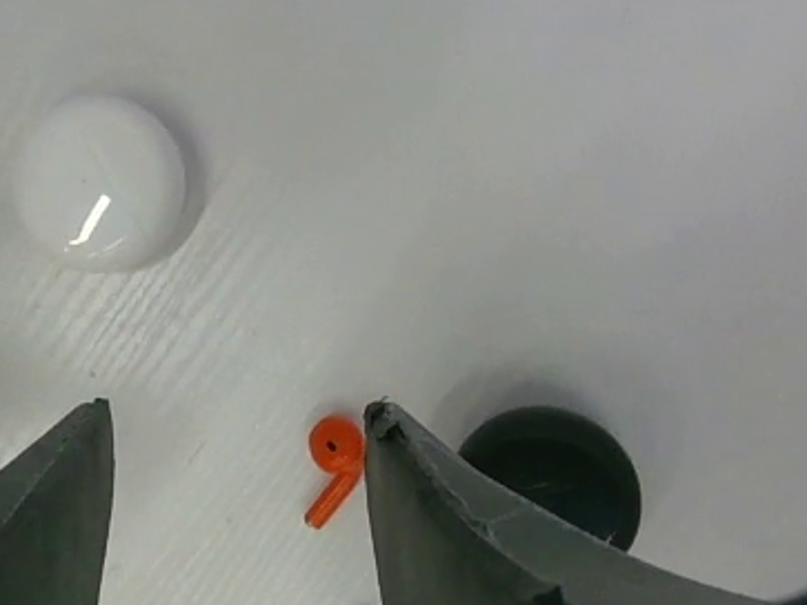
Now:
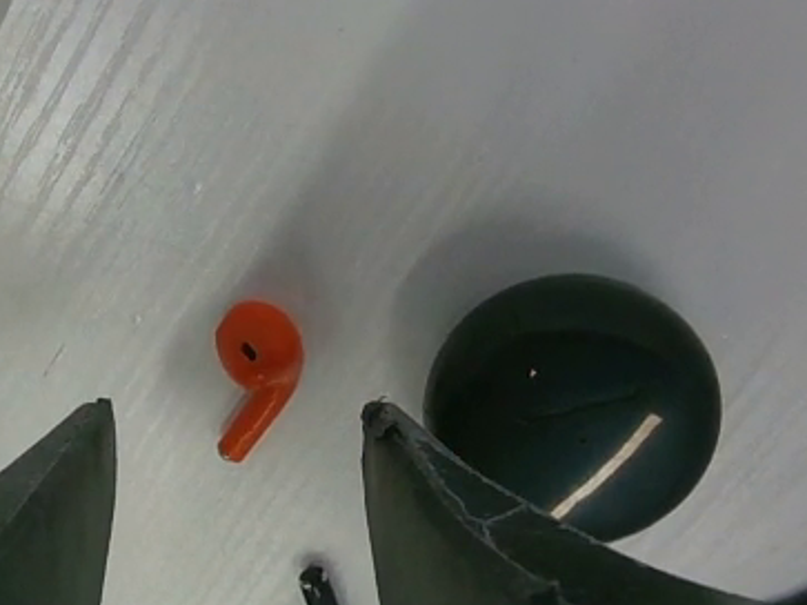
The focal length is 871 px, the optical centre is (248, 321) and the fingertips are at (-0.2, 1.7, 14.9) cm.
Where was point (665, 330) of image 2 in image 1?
[605, 445]
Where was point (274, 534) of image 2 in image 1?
[339, 589]
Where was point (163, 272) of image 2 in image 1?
[277, 394]
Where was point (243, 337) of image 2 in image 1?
[328, 437]
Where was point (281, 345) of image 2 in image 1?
[352, 443]
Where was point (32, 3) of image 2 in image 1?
[209, 225]
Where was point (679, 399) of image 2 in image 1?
[611, 491]
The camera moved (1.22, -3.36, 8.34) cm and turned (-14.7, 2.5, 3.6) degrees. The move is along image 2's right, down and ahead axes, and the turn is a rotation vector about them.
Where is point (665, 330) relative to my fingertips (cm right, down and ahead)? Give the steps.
Match in image 1: (605, 445)
Lens distortion: small
Corrected for the turn = (605, 445) rotated by (14.7, -2.5, -3.6) degrees = (561, 199)
Shift in y = 199 - 330 = -131 px
Pixels from centre = 199 - 321 = -122 px
Depth = (focal length · move down - pixels from centre · move ahead) / shift = (871 · (-3.36) - (-122) · 8.34) / (-131) = (-2926.56 - (-1017.48)) / (-131) = -1909.08 / (-131) = 14.6 cm
Right of the camera = (x - centre x) · depth / focal length = (665 - 248) · 14.6 / 871 = 7.0 cm
Down from the camera = (y - centre y) · depth / focal length = (330 - 321) · 14.6 / 871 = 0.2 cm
Offset = (right, down, depth) - fingertips = (7.0, 0.2, 14.6) - (-0.2, 1.7, 14.9) = (7.2, -1.5, -0.3) cm
Is that point where the fingertips would close? no
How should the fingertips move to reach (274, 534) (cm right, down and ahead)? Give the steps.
Match in image 1: (339, 589)
Lens distortion: small
Corrected for the turn = (339, 589) rotated by (14.7, -2.5, -3.6) degrees = (307, 352)
Shift in y = 352 - 534 = -182 px
Pixels from centre = 352 - 321 = 31 px
Depth = (focal length · move down - pixels from centre · move ahead) / shift = (871 · (-3.36) - 31 · 8.34) / (-182) = (-2926.56 - 258.54) / (-182) = -3185.1 / (-182) = 17.5 cm
Right of the camera = (x - centre x) · depth / focal length = (274 - 248) · 17.5 / 871 = 0.5 cm
Down from the camera = (y - centre y) · depth / focal length = (534 - 321) · 17.5 / 871 = 4.3 cm
Offset = (right, down, depth) - fingertips = (0.5, 4.3, 17.5) - (-0.2, 1.7, 14.9) = (0.7, 2.6, 2.6) cm
Is that point where the fingertips would close? no
